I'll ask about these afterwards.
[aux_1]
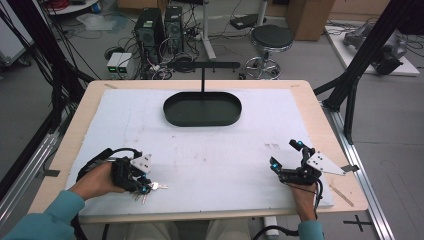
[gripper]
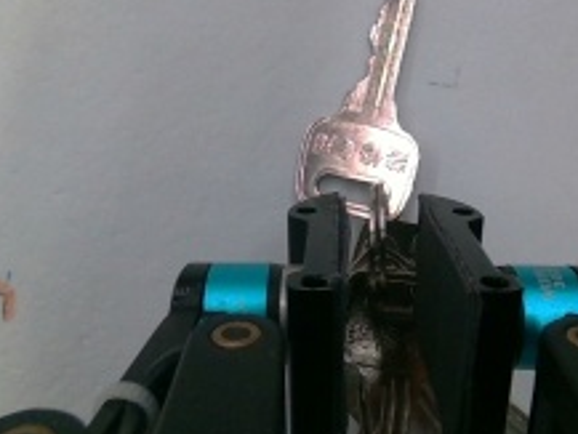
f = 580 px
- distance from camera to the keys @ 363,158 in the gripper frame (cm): 10.1
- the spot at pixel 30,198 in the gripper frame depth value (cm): 12.1
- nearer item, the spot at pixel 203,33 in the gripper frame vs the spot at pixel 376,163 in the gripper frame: spot at pixel 376,163 in the gripper frame
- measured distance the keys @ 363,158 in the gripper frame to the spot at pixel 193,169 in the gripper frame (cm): 3.8
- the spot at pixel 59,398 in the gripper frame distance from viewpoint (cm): 11.9
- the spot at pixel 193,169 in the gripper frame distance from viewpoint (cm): 12.1
